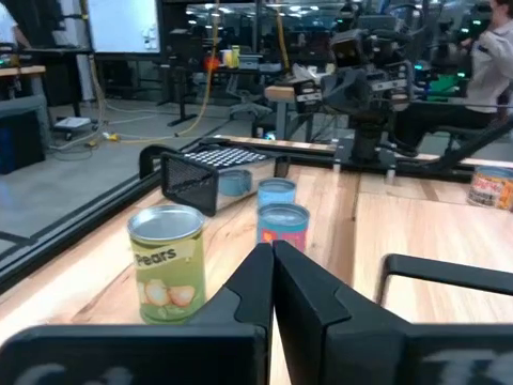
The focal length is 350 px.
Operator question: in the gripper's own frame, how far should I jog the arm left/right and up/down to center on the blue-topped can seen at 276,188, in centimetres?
right by 4.0; down by 9.8
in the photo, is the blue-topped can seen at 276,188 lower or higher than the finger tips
higher
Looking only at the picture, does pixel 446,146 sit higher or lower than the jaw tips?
higher
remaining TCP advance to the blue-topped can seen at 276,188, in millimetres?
357
